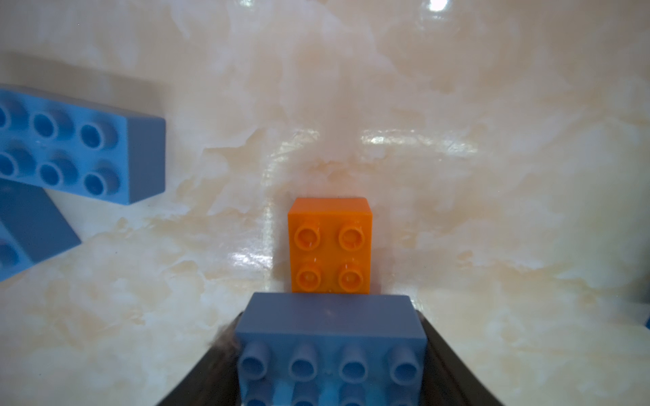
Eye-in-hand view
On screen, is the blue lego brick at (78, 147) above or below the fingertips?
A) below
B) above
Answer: B
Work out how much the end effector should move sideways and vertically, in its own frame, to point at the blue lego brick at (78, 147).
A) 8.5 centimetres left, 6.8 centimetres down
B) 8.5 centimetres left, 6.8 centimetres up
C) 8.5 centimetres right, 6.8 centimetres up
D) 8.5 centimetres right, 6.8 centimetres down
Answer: B
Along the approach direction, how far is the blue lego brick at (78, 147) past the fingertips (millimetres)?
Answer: 14 millimetres
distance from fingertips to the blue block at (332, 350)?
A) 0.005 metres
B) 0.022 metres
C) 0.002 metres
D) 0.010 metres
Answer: B
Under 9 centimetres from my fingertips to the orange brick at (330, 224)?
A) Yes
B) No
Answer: A
